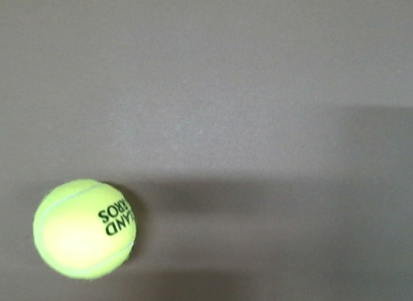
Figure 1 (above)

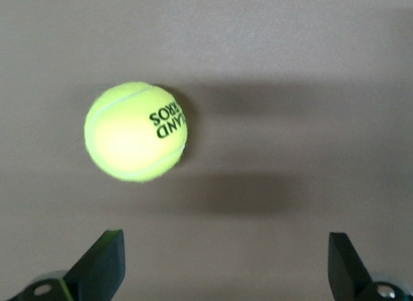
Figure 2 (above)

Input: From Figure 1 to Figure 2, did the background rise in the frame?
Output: yes
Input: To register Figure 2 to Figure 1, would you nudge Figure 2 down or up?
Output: down
